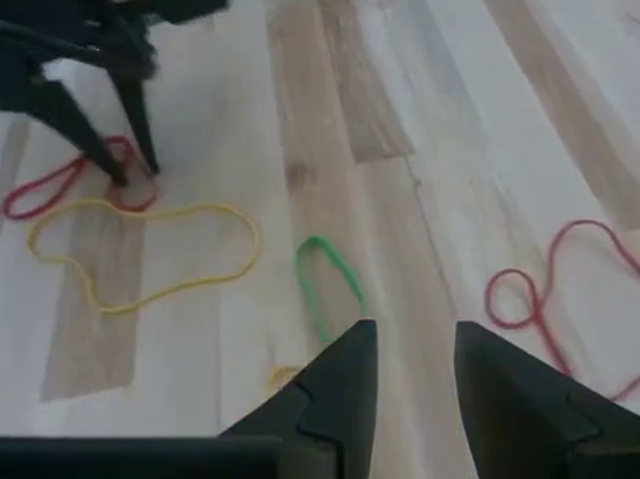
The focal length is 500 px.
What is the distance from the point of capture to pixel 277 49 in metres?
0.393

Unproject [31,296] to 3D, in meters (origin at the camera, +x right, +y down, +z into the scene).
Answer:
(-0.160, 0.032, 0.292)

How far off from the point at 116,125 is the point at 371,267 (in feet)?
0.716

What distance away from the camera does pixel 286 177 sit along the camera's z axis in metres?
0.315

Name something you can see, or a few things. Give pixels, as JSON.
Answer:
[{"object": "green band", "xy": [326, 286]}]

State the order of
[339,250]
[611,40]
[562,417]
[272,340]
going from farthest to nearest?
[611,40]
[339,250]
[272,340]
[562,417]

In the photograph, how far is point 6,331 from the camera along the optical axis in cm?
28.1

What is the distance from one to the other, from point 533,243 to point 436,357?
86mm

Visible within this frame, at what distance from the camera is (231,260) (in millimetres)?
286

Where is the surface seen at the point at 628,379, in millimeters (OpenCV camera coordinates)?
(142, 64, 213)

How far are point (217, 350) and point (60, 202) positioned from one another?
15.7 cm

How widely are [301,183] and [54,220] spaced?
0.154m

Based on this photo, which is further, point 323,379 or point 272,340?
point 272,340

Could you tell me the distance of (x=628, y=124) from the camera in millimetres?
299

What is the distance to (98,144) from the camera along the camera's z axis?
31.6 cm

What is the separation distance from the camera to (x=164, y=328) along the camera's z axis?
26.7cm

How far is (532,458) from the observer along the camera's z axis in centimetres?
6.4

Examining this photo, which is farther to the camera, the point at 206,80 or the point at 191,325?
the point at 206,80
